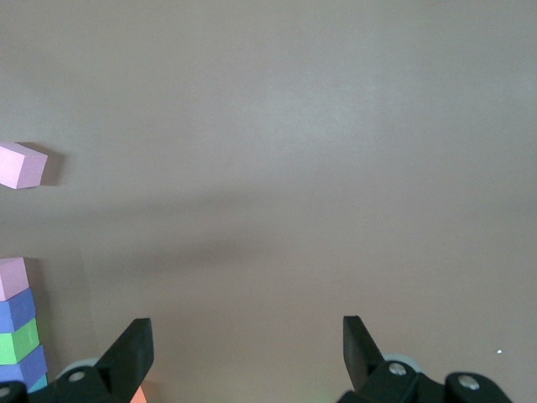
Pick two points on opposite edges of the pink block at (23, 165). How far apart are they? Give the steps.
True size ≈ 7.2 cm
Edge pixels: (23, 146), (23, 187)
Size in pixels = 187 - 146 = 41 px
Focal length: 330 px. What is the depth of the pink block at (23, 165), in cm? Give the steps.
Distance from the camera = focal length · true size / size in pixels = 330 · 7.2 / 41 = 58.0 cm
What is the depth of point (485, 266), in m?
0.651
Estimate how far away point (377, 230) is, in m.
0.631
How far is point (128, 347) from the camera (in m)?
0.124
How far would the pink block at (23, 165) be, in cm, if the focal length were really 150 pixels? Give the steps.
Distance from the camera = focal length · true size / size in pixels = 150 · 7.2 / 41 = 26.3 cm
